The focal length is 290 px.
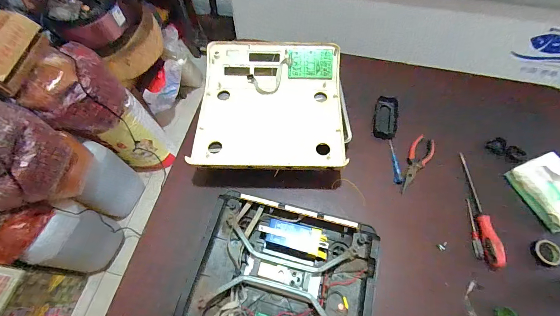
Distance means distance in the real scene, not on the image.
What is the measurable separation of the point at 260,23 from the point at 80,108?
811 mm

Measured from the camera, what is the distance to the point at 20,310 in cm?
95.3

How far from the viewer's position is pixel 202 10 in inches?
67.00

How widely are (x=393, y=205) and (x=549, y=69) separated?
104.5 cm

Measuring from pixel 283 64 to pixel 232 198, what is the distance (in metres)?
0.368

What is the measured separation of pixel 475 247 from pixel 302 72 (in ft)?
1.769

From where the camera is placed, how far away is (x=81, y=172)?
0.992 meters

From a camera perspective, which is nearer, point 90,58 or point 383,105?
point 383,105

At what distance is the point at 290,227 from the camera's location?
0.544m

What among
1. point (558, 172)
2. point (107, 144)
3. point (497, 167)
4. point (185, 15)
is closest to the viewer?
point (558, 172)

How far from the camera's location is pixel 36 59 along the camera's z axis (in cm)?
93.5

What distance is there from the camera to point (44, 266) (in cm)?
99.7

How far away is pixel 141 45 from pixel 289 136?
96.4cm

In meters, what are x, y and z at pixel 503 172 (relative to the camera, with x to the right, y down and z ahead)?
(0.502, 0.032, 0.643)

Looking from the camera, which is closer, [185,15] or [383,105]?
[383,105]

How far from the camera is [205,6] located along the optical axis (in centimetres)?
169.2

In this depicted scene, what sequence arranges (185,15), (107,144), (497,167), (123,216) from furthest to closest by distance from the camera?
(185,15) > (123,216) > (107,144) > (497,167)

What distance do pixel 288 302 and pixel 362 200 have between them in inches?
10.50

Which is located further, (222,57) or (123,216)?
(123,216)

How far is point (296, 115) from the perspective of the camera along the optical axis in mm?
692

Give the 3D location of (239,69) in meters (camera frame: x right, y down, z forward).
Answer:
(-0.104, -0.228, 0.734)

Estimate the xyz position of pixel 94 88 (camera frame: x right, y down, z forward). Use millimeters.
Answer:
(-658, -248, 1011)

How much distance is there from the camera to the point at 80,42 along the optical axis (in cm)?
106.6
